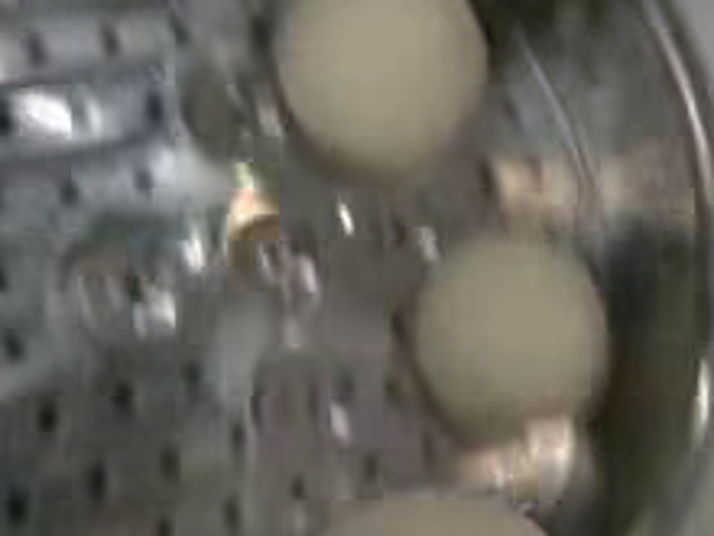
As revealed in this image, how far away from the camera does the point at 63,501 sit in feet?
1.09

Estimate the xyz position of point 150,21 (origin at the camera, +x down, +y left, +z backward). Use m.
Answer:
(-0.082, 0.069, -0.374)

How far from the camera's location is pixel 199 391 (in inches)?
14.14

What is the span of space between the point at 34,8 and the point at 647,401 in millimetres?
248

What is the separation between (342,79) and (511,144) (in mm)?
86

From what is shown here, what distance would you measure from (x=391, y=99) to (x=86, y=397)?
0.14 meters

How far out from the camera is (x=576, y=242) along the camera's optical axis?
0.41 m

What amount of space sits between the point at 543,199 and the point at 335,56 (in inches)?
4.13

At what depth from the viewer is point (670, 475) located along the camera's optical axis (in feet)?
1.19

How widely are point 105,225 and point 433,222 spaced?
0.12m

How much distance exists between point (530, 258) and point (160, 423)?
0.475ft

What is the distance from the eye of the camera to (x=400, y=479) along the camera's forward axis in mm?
385

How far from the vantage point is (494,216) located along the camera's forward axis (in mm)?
411

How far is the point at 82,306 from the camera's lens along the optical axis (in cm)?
34.6

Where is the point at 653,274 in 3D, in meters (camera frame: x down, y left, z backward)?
(0.003, -0.112, -0.401)

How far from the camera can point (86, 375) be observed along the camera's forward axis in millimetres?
342

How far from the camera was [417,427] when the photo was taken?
0.39 metres

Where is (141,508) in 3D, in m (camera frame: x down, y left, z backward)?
(0.078, 0.070, -0.342)
